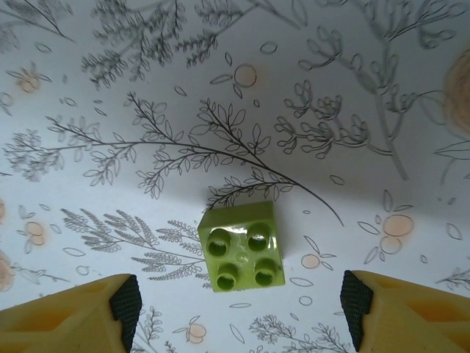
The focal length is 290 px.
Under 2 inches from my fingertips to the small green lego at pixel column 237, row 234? yes
